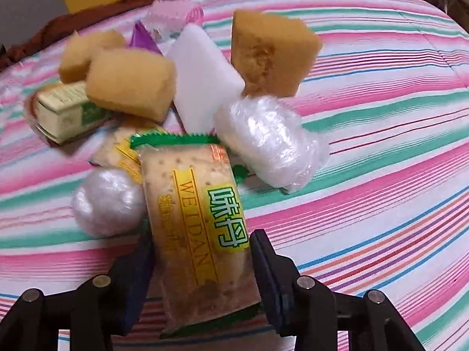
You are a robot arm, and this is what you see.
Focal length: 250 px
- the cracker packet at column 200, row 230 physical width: 4.2 centimeters
